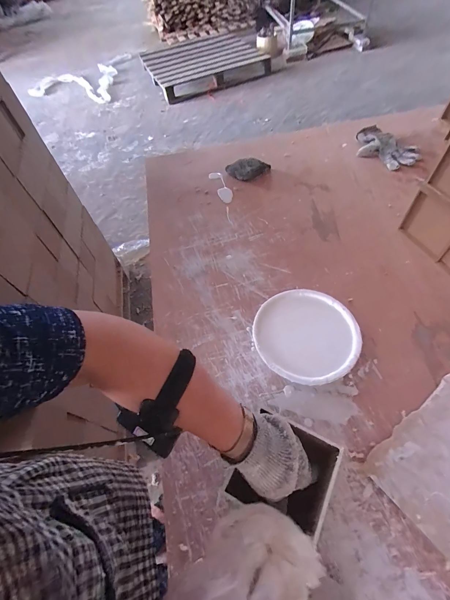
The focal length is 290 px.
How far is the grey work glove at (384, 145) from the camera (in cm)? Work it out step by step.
Edges: (356, 134), (414, 164)
True span ≈ 18.5 cm
Span in the image = √((414 - 356)² + (164 - 134)²) = 65 px
Depth = focal length × true span / span in the image = 290 × 18.5 / 65 = 82.5 cm
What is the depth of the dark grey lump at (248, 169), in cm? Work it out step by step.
Edges: (225, 170), (270, 167)
True span ≈ 12.9 cm
Span in the image = √((270 - 225)² + (170 - 167)²) = 45 px
Depth = focal length × true span / span in the image = 290 × 12.9 / 45 = 83.1 cm
